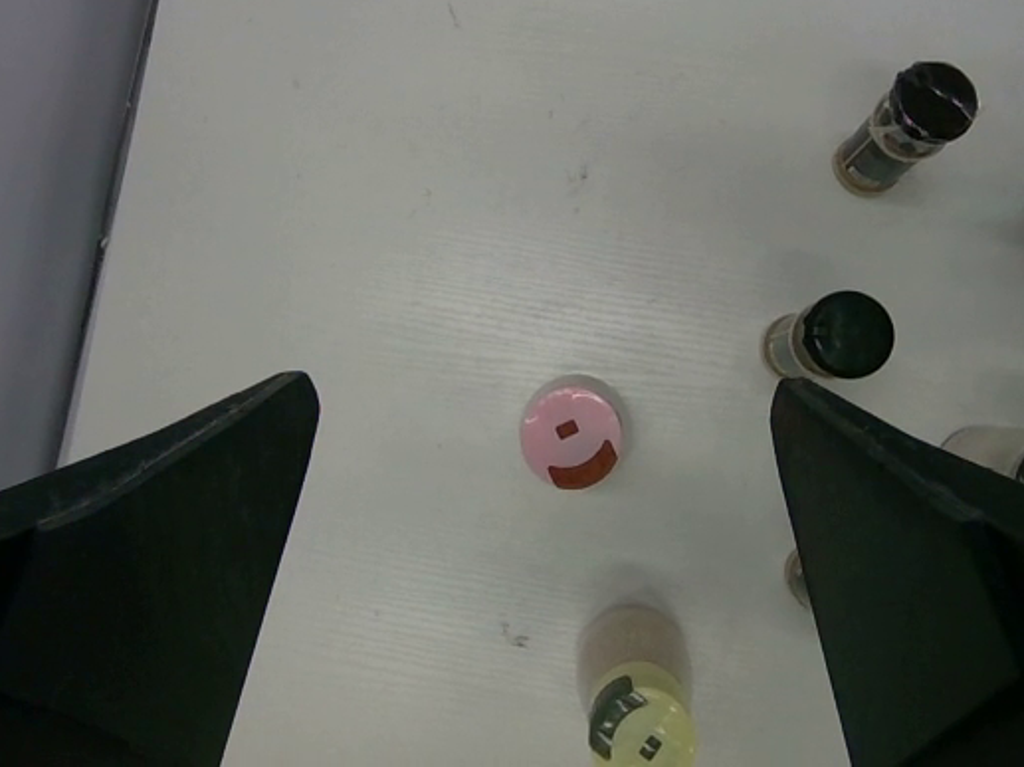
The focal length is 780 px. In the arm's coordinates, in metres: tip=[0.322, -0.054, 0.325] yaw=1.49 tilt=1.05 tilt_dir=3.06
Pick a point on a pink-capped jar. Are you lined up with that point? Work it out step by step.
Pink-capped jar: pixel (575, 437)
Spot straight below the gripper: (561, 414)
Gap right in the image ~ 0.006 m
Gap up in the image ~ -0.010 m
Image right, in the arm's axes = (cos(yaw), sin(yaw)) = (cos(1.49), sin(1.49)) = (0.081, 0.997)
Image up, in the arm's axes = (-sin(yaw), cos(yaw)) = (-0.997, 0.081)
Move = gap right * image right + gap up * image up = 0.006 * (0.081, 0.997) + (-0.010) * (-0.997, 0.081) = (0.010, 0.005) m
Goal = tip + move = (0.322, -0.054) + (0.010, 0.005) = (0.332, -0.049) m
Length of the move = sqrt(0.010**2 + 0.005**2) = 0.011 m
Lined up (within 0.02 m)? 0.011 < 0.02, so yes
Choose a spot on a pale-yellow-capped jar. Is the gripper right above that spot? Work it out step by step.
Pale-yellow-capped jar: pixel (640, 730)
Spot straight below the gripper: (561, 414)
Gap right in the image ~ 0.034 m
Gap up in the image ~ -0.136 m
Image right, in the arm's axes = (cos(yaw), sin(yaw)) = (cos(1.49), sin(1.49)) = (0.081, 0.997)
Image up, in the arm's axes = (-sin(yaw), cos(yaw)) = (-0.997, 0.081)
Move = gap right * image right + gap up * image up = 0.034 * (0.081, 0.997) + (-0.136) * (-0.997, 0.081) = (0.138, 0.023) m
Goal = tip + move = (0.322, -0.054) + (0.138, 0.023) = (0.460, -0.031) m
Length of the move = sqrt(0.138**2 + 0.023**2) = 0.140 m
Lined up (within 0.02 m)? 0.140 >= 0.02, so no
